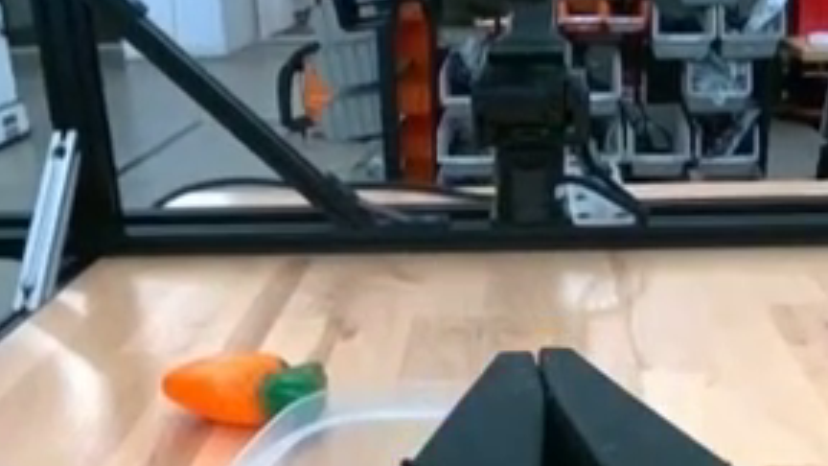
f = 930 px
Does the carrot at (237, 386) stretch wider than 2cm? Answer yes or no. Yes.
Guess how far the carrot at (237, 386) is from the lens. That's 50.9cm.
